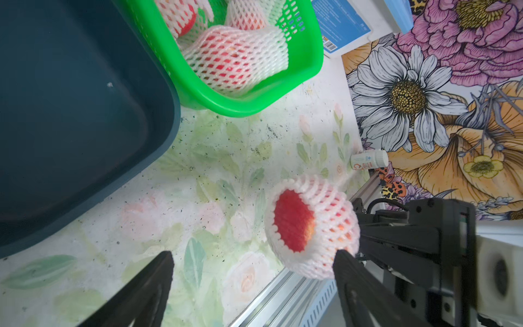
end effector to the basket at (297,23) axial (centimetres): 29.1
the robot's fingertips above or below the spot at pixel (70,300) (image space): above
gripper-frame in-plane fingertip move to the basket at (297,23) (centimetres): right: 6.6 / up: 13.6
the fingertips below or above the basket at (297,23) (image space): below
